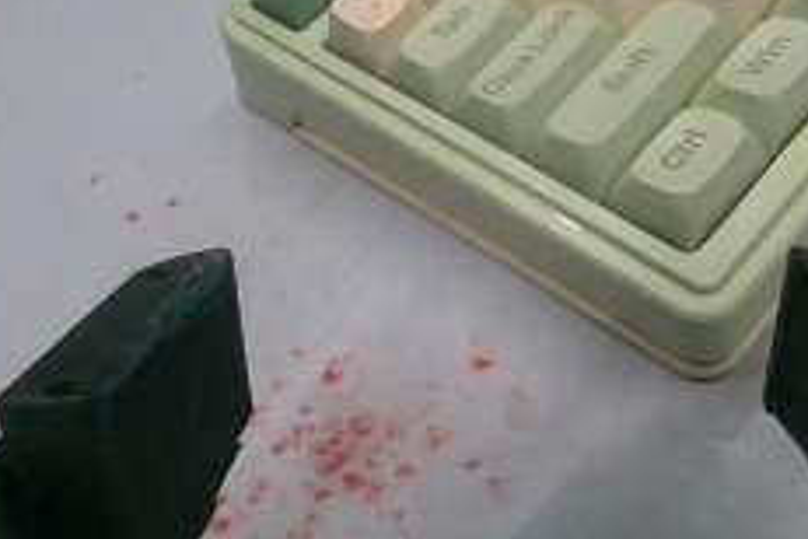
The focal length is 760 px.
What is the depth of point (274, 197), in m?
0.188
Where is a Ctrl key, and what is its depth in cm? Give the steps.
Location: (701, 162)
Endpoints: (645, 228), (736, 122)
Apparent span = √((736 − 645)² + (228 − 122)²) = 140 px
True span ≈ 2.2 cm
Distance from the camera = focal length × true span ÷ apparent span = 760 × 2.2 ÷ 140 = 11.9 cm
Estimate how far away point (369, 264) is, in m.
0.169
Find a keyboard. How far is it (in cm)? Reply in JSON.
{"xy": [641, 96], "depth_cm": 13.1}
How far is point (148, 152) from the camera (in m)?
0.210
